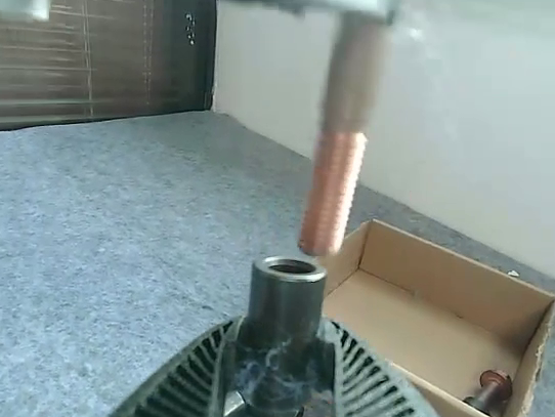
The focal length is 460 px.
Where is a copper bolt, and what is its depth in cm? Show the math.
Position in the image: (354, 68)
Edge pixels: (317, 255), (365, 17)
Size in pixels = √((365 - 317)² + (255 - 17)²) = 243 px
True size ≈ 4.8 cm
Distance = focal length · true size / size in pixels = 460 · 4.8 / 243 = 9.1 cm
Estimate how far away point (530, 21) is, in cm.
40.5
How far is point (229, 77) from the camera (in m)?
0.73
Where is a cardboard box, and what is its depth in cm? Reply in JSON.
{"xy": [445, 317], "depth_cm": 37.1}
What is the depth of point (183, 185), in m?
0.52
